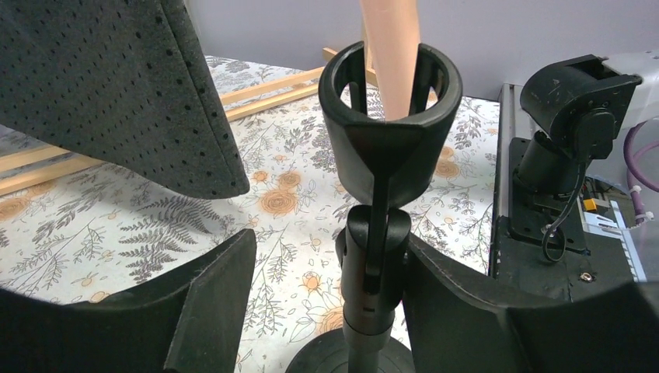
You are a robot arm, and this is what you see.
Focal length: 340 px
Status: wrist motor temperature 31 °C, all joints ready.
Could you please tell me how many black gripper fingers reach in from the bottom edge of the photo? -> Two
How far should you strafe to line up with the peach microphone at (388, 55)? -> 3.8 cm right
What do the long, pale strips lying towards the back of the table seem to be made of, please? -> Wood
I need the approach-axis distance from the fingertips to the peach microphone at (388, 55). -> About 11.8 cm
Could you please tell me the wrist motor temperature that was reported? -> 31 °C
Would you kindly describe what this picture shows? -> A black gripper reaches around a black stand whose open holder has a peach-coloured object in it, on a surface with a floral and fern pattern, with a dark dotted object at the left and black robotic equipment at the right.
